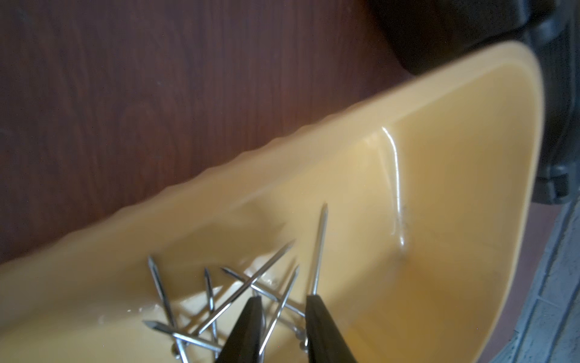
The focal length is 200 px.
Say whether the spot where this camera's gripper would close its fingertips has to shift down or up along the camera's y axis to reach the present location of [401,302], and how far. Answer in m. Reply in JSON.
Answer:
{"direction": "down", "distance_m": 0.031}

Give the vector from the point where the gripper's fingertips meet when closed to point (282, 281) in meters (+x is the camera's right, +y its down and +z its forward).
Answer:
(-0.002, 0.002, 0.026)

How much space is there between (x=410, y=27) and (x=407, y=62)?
0.067 feet

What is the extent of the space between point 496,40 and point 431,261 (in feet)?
0.418

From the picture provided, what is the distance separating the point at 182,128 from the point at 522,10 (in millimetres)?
132

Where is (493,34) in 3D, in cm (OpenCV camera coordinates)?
(8.4, -5.8, 8.2)

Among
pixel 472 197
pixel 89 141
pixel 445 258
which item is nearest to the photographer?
pixel 89 141

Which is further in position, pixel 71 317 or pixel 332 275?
pixel 332 275

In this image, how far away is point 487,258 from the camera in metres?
0.119

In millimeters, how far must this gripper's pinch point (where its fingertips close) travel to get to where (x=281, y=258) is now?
25

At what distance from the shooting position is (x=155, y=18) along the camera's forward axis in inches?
2.75

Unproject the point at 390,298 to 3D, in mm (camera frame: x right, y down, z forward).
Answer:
(82, 81, 158)

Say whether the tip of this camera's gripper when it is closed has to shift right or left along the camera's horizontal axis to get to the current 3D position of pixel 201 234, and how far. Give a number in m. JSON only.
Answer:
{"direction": "left", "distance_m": 0.039}

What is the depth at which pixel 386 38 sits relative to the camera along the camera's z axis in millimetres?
114

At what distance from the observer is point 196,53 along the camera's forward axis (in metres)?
0.077

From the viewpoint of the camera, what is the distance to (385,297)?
0.522ft

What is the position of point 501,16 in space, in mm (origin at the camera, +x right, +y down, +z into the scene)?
(82, -60, 77)

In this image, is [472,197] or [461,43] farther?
[472,197]

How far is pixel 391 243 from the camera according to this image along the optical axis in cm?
16.3

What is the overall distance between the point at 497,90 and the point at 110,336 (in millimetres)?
181

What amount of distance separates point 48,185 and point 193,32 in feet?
0.228

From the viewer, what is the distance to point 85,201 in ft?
0.236

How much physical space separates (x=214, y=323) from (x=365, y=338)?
106mm

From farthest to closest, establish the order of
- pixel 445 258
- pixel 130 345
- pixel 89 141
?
1. pixel 445 258
2. pixel 130 345
3. pixel 89 141

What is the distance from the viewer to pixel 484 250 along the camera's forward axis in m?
0.119

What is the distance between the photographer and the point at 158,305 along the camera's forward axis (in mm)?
91

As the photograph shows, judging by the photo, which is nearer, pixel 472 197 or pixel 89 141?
pixel 89 141
